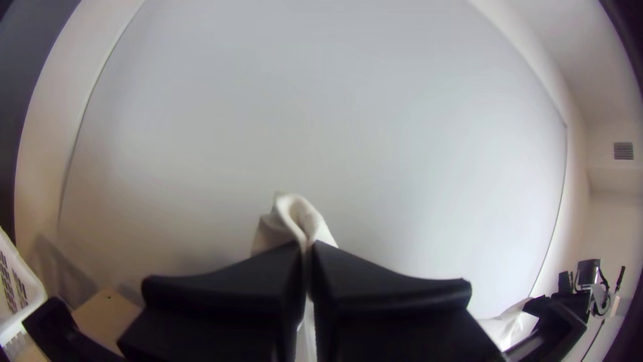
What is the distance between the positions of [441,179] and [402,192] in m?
0.118

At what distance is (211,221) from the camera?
1.417 feet

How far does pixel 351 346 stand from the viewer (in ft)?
0.115

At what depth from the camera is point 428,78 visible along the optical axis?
470 millimetres

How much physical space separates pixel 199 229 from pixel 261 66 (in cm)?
35.6

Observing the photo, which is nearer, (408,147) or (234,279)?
(234,279)

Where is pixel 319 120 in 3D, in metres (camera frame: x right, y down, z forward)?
(0.027, -0.128, 0.442)

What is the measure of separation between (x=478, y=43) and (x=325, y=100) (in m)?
0.612

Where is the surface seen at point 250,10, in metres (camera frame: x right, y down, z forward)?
(-0.125, -0.401, 0.408)

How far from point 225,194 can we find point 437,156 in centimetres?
47.9

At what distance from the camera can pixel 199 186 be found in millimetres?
425

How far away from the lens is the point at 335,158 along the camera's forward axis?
0.451 m

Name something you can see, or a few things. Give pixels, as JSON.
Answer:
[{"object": "shirt", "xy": [297, 216]}]

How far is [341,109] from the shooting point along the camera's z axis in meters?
0.446

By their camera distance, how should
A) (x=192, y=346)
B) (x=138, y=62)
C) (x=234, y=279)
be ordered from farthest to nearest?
(x=138, y=62)
(x=234, y=279)
(x=192, y=346)

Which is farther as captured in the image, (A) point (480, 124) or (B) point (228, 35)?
(A) point (480, 124)

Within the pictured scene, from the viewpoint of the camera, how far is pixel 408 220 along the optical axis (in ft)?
1.579

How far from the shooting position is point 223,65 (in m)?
0.413
